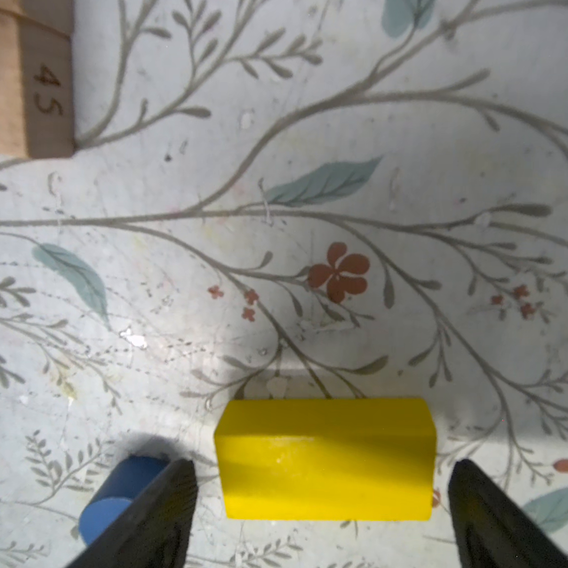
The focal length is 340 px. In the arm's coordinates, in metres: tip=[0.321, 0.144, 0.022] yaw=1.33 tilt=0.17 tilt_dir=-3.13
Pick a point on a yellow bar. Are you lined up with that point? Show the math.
Yellow bar: pixel (326, 458)
Spot straight below the gripper: (320, 477)
Error right in the image ≈ 0.001 m
Error up in the image ≈ 0.008 m
Image right, in the arm's axes = (cos(yaw), sin(yaw)) = (cos(1.33), sin(1.33)) = (0.238, 0.971)
Image up, in the arm's axes = (-sin(yaw), cos(yaw)) = (-0.971, 0.238)
Move = error right · image right + error up · image up = 0.001 · (0.238, 0.971) + 0.008 · (-0.971, 0.238) = (-0.008, 0.003) m
Goal = tip + move = (0.321, 0.144) + (-0.008, 0.003) = (0.313, 0.147) m
Distance to move = √((-0.008)² + 0.003²) = 0.009 m
Lined up (within 0.02 m)? 0.009 < 0.02, so yes
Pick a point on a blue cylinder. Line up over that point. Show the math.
Blue cylinder: pixel (115, 492)
Spot straight below the gripper: (320, 477)
Error right in the image ≈ -0.062 m
Error up in the image ≈ -0.010 m
Image right, in the arm's axes = (cos(yaw), sin(yaw)) = (cos(1.33), sin(1.33)) = (0.238, 0.971)
Image up, in the arm's axes = (-sin(yaw), cos(yaw)) = (-0.971, 0.238)
Move = error right · image right + error up · image up = -0.062 · (0.238, 0.971) + (-0.010) · (-0.971, 0.238) = (-0.005, -0.063) m
Goal = tip + move = (0.321, 0.144) + (-0.005, -0.063) = (0.316, 0.081) m
Distance to move = √((-0.005)² + (-0.063)²) = 0.063 m
Lined up before the move (within 0.02 m)? 0.063 ≥ 0.02, so no
